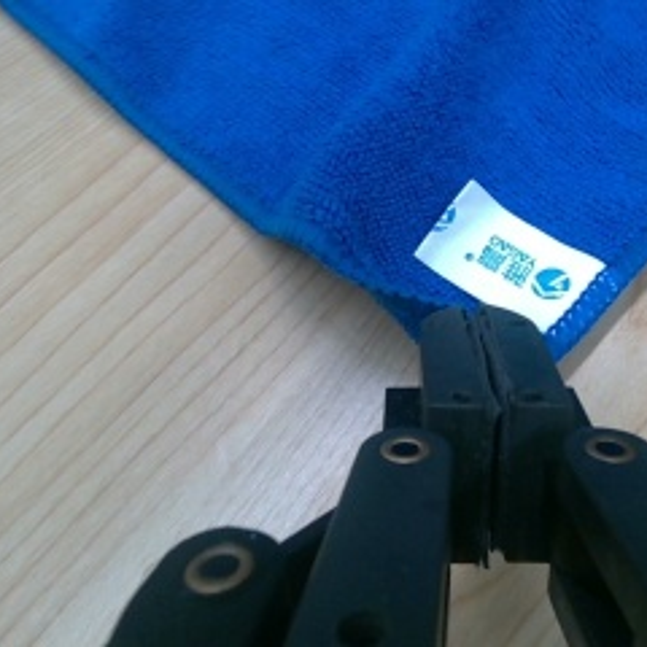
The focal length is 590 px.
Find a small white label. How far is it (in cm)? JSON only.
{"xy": [529, 276], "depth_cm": 13.5}
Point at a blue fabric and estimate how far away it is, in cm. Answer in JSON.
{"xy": [335, 106], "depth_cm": 15.5}
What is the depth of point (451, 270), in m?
0.131
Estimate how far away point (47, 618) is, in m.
0.113
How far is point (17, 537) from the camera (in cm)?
11.9
